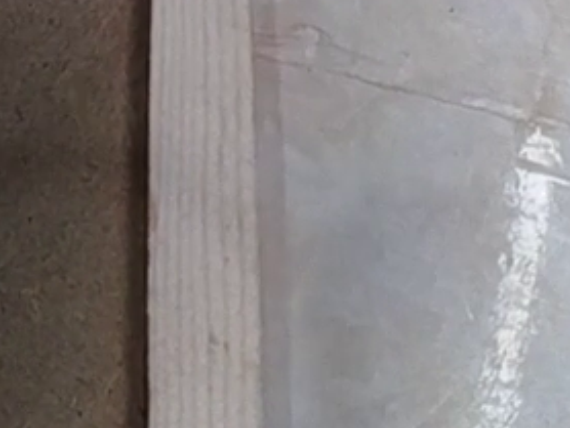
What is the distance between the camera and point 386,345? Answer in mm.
approx. 115mm
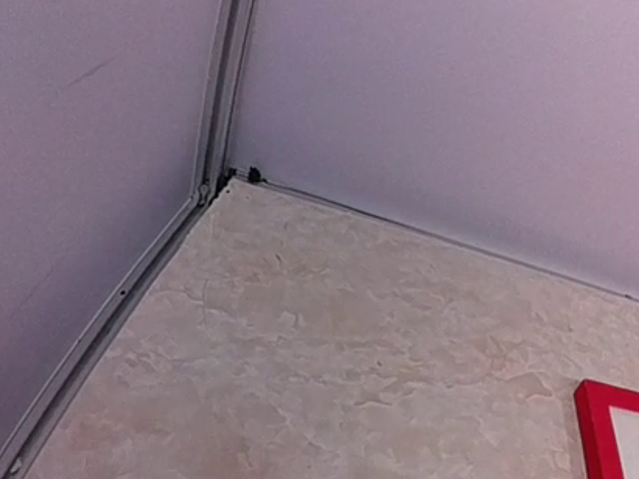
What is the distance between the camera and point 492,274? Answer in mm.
approx. 563mm
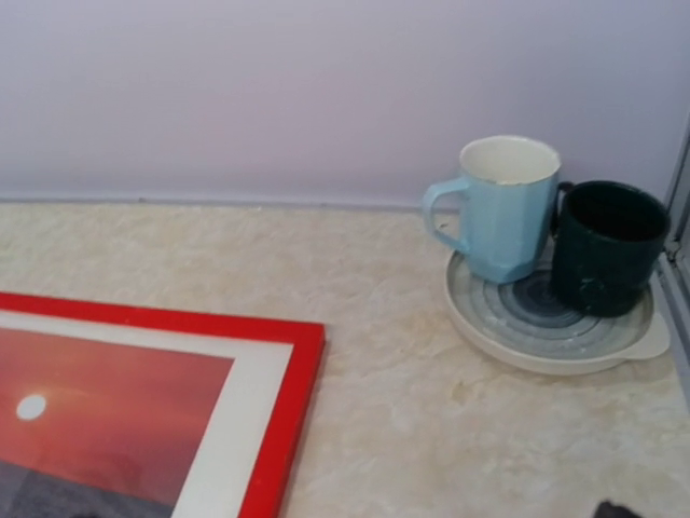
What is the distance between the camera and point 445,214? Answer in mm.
approx. 589mm
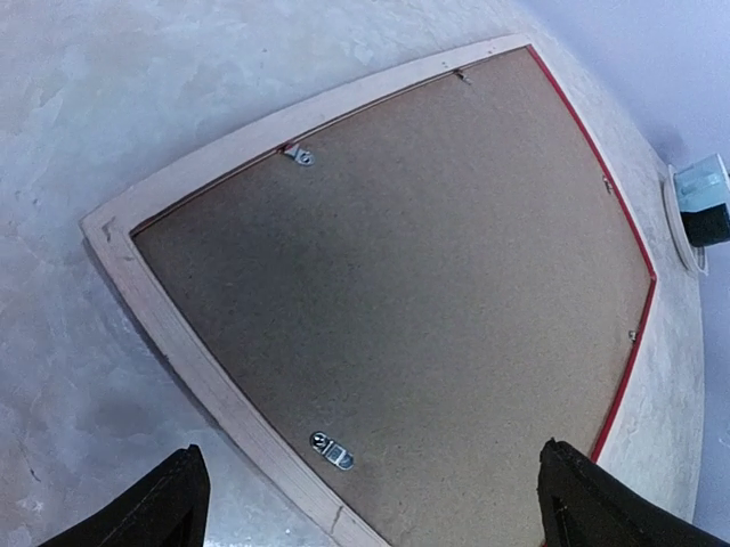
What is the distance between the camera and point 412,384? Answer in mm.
approx. 195mm
